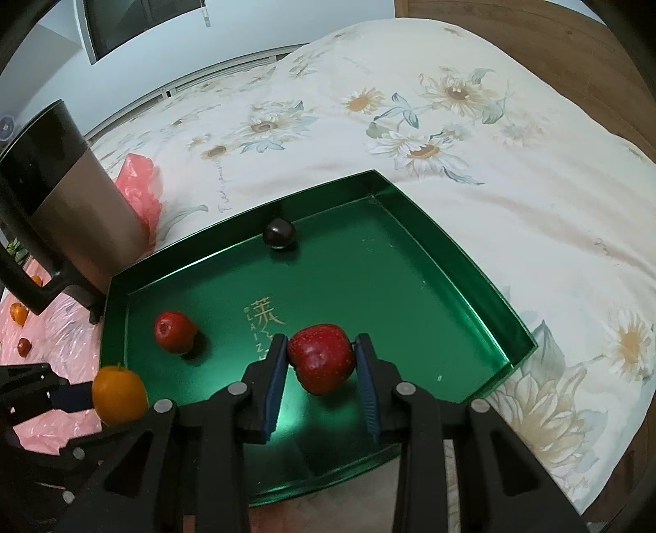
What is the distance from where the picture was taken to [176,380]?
6.26 inches

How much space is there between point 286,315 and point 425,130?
1.132 ft

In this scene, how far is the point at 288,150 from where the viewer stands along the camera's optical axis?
1.073ft

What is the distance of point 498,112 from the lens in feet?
0.933

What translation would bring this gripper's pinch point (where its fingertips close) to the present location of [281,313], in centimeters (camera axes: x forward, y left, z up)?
(5.8, 3.2, 0.7)

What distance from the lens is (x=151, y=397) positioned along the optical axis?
150 mm

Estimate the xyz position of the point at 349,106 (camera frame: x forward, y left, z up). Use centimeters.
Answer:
(39.8, -5.3, 31.8)

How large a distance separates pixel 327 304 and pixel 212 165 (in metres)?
0.292

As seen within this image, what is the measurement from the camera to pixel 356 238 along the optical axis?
0.225m

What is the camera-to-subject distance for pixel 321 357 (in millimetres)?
102

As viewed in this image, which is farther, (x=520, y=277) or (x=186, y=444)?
(x=520, y=277)

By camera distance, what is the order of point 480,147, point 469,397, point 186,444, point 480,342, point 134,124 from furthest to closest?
point 134,124
point 480,147
point 480,342
point 469,397
point 186,444

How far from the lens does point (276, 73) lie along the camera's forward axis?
2.234ft

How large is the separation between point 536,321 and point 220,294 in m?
0.265

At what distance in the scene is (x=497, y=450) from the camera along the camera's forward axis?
47 millimetres

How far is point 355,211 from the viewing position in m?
0.248

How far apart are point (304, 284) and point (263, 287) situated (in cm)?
3.5

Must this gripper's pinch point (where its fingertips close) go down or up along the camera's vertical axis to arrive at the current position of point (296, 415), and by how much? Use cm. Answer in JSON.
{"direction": "down", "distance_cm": 5.2}

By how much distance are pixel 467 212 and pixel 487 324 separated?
122mm

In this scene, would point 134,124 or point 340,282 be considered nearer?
point 340,282

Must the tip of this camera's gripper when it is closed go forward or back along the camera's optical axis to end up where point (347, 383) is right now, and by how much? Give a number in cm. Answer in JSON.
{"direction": "forward", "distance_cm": 2.1}

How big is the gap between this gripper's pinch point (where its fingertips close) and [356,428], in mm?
61

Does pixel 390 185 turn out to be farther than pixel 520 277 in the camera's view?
Yes

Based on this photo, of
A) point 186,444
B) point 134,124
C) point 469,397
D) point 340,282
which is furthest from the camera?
point 134,124

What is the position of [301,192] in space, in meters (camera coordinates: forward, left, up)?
(0.228, 0.019, 0.077)

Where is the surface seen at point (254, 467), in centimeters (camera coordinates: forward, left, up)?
(12.0, 4.2, -12.1)

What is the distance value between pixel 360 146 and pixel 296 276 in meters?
0.219
